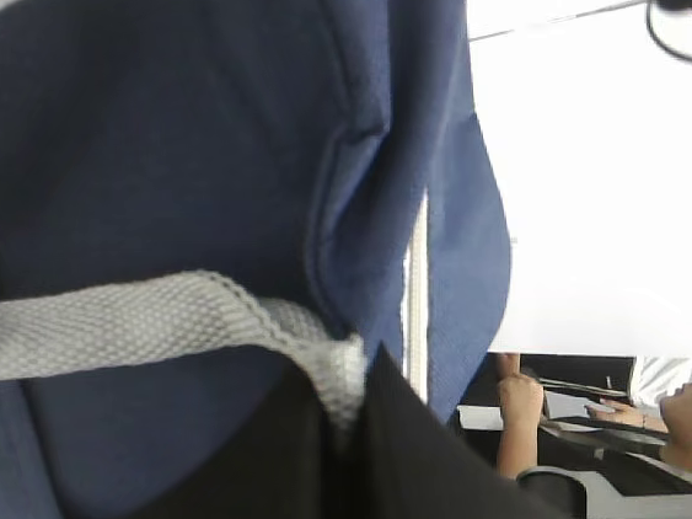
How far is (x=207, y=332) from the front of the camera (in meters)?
0.12

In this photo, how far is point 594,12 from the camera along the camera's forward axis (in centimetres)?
63.6

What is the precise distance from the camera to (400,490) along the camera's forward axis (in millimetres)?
69

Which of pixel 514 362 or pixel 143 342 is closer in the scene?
pixel 143 342

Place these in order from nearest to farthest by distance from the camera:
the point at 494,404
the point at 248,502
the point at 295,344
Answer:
1. the point at 248,502
2. the point at 295,344
3. the point at 494,404

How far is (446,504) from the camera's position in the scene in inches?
2.58

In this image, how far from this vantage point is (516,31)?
0.66 m

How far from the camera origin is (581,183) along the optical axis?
701 millimetres

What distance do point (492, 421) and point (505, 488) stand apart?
3.257ft

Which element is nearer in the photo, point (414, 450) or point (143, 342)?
point (414, 450)

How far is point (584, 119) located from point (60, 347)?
66.1cm

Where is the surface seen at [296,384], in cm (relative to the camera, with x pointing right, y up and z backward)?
(-0.8, -2.0, -9.6)

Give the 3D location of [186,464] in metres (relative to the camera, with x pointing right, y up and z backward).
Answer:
(-0.037, -0.047, -0.142)

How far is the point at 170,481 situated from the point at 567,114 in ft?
2.11

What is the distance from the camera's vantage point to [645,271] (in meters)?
0.71

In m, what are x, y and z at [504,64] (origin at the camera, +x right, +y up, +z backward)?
(0.178, 0.219, -0.680)

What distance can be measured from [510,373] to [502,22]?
1.894 ft

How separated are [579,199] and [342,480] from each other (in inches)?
26.88

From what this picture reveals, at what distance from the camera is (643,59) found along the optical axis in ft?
2.09

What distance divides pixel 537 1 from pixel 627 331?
1.309 ft

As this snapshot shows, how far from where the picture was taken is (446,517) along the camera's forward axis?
0.205 ft

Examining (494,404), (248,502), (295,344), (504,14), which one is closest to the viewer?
(248,502)
